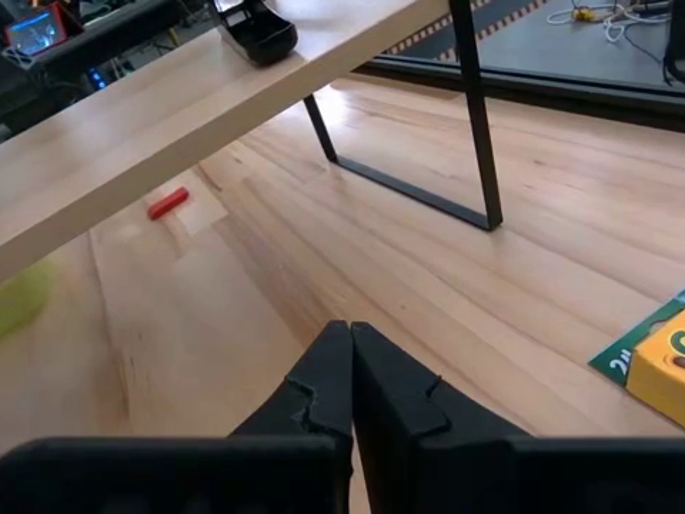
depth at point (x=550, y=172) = 31.7 cm.
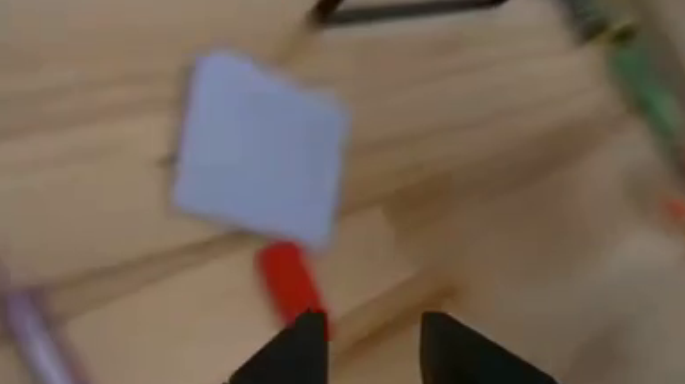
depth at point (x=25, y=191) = 20.5 cm.
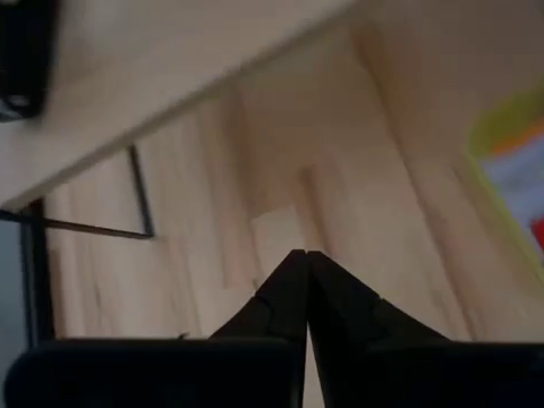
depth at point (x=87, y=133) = 21.1 cm.
